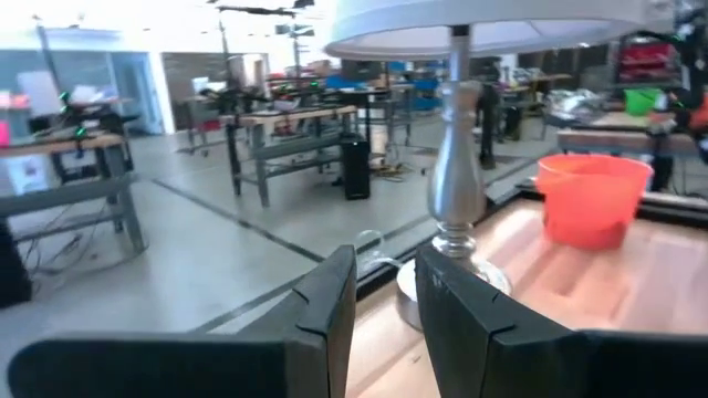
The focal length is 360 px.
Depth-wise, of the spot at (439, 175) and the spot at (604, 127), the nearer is the spot at (439, 175).
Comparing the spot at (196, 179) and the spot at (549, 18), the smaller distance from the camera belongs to the spot at (549, 18).
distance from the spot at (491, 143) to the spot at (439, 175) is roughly 4.80 meters
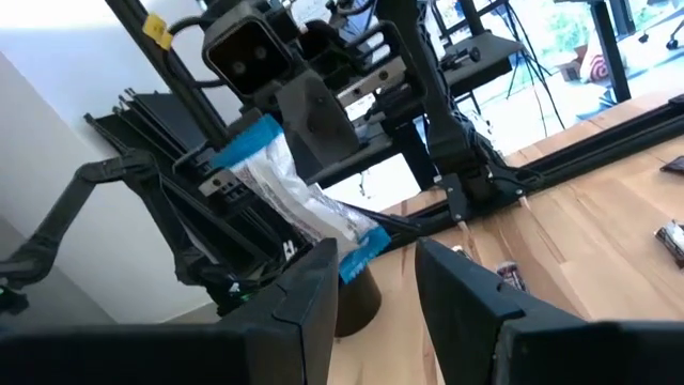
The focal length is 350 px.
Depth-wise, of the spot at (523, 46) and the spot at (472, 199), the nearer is the spot at (472, 199).
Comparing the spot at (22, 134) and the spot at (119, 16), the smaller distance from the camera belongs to the spot at (119, 16).
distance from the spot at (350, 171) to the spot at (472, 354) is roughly 1.10 meters
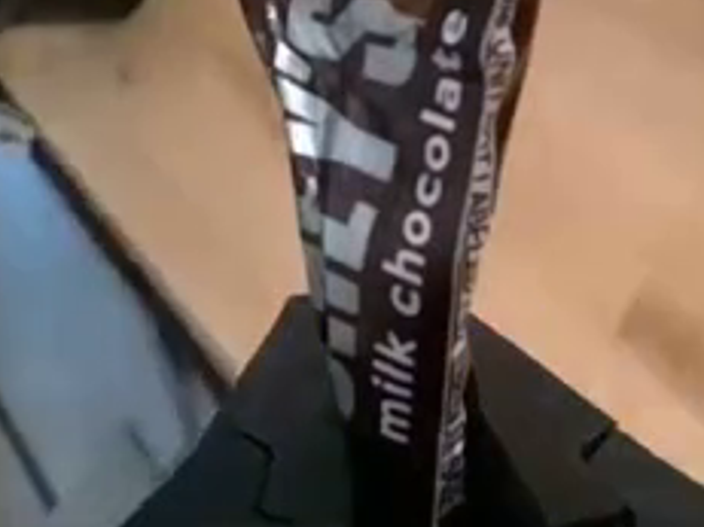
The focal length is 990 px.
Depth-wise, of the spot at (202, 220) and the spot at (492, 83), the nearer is the spot at (492, 83).
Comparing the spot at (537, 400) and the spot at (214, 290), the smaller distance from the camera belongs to the spot at (537, 400).
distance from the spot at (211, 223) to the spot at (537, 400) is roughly 0.39 meters
